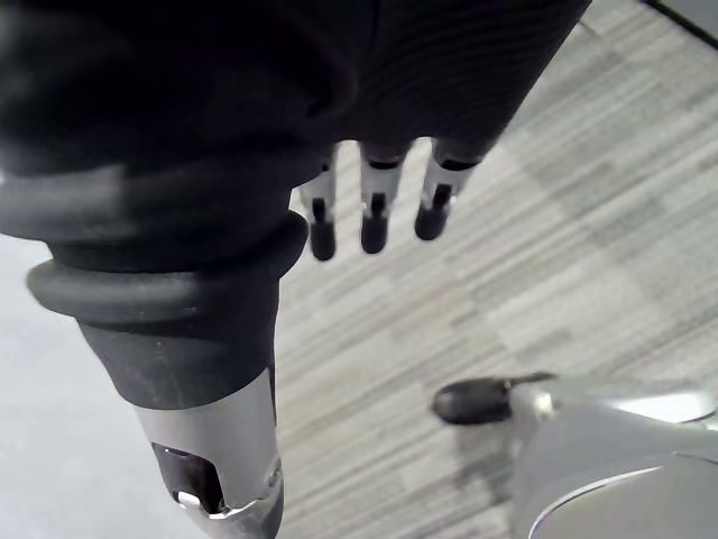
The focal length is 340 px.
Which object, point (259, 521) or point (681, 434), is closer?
point (259, 521)

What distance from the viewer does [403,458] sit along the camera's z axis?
1.816ft

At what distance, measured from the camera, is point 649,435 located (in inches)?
7.98

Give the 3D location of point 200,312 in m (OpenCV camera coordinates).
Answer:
(-0.025, 0.005, 0.057)

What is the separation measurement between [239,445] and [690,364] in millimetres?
643

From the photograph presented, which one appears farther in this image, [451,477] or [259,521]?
[451,477]

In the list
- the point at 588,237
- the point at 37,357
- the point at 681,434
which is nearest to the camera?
the point at 681,434

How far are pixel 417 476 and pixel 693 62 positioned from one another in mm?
858

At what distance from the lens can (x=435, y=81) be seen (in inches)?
2.61

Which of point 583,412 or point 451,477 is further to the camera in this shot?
point 451,477

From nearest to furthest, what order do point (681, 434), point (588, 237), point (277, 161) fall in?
point (277, 161), point (681, 434), point (588, 237)

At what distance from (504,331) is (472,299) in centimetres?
7.2

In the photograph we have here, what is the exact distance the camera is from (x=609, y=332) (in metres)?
0.514

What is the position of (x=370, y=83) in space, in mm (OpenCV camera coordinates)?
(4, -36, 61)

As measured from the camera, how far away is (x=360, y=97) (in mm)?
64

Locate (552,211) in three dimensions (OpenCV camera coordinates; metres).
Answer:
(0.350, -0.121, 0.589)

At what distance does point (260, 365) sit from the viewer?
0.076 metres

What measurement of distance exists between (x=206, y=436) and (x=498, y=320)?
56.5 centimetres

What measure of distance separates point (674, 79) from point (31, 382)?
1.106 m

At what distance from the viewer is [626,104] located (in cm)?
60.2

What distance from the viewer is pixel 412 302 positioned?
619 millimetres

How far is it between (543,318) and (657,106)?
1.401 feet

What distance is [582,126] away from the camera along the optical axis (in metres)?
0.616
